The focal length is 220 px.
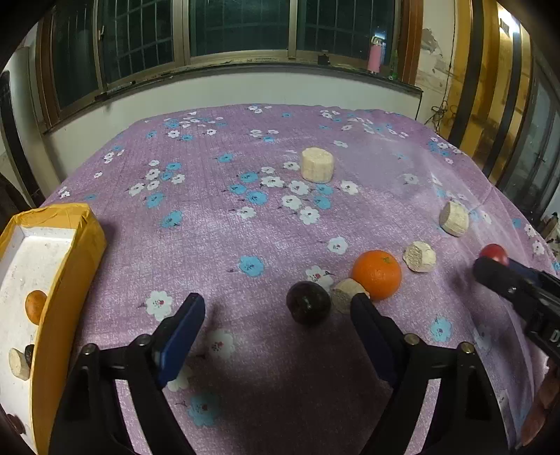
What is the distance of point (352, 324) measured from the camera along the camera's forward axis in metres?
0.122

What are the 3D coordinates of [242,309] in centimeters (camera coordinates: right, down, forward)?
(-2.2, 4.6, 12.9)

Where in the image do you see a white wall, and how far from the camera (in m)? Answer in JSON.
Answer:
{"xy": [244, 94], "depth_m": 0.933}

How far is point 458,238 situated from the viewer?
0.169m

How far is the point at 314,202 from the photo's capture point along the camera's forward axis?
0.662ft

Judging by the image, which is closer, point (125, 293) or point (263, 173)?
point (125, 293)

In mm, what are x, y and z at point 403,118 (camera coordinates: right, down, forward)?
(320, -298, 419)

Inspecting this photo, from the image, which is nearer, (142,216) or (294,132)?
(142,216)

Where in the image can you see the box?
[75, 265]

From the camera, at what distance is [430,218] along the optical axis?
188 millimetres

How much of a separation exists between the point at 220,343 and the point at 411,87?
1367 mm

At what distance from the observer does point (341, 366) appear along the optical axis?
0.342 feet

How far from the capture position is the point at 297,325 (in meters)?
0.123

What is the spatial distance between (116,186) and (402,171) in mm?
394

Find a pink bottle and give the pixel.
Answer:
(375, 54)

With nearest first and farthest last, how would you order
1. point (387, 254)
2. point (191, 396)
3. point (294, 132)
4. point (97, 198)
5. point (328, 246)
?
point (191, 396)
point (387, 254)
point (328, 246)
point (97, 198)
point (294, 132)

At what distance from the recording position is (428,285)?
0.456 feet

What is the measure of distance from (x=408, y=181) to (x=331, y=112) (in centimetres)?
28.2

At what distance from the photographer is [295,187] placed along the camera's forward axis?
0.718ft

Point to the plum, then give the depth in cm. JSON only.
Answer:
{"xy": [308, 302], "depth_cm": 11.5}

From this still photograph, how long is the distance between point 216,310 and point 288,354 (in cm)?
5.3

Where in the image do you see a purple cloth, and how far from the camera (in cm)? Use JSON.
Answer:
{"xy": [280, 217], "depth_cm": 18.6}
